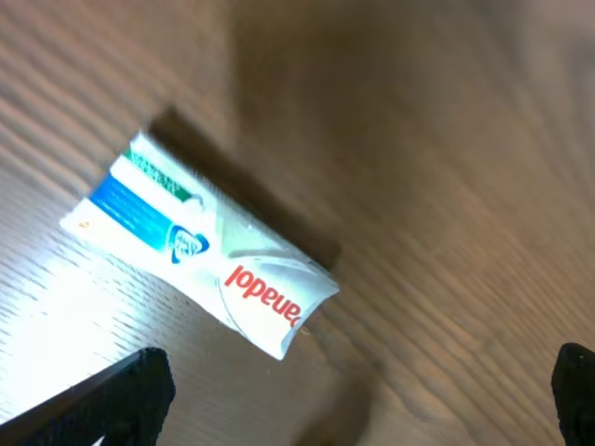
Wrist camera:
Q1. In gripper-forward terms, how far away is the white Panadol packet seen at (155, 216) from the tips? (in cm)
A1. 8.1 cm

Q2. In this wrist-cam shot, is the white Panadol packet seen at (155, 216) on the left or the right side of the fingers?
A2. Left

